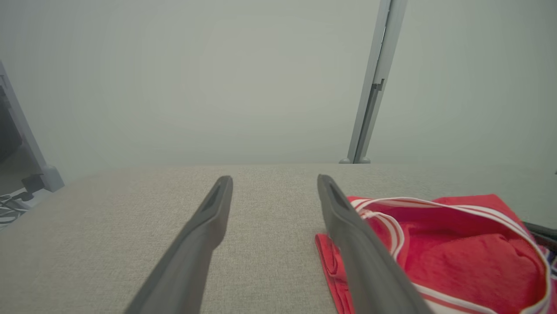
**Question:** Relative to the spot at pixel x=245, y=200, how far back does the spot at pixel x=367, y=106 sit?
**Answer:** With the spot at pixel x=245, y=200 set to zero depth, the spot at pixel x=367, y=106 sits at 0.369m.

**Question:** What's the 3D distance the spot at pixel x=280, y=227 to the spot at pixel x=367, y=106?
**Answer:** As the crow flies, the spot at pixel x=280, y=227 to the spot at pixel x=367, y=106 is 0.572m.

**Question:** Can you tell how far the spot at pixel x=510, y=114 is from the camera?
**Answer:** The depth at the spot at pixel x=510, y=114 is 0.740m.

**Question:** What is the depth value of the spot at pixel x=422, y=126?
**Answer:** Along the camera's viewing axis, the spot at pixel x=422, y=126 is 0.727m out.

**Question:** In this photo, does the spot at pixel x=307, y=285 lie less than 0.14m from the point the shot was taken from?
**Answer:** No.

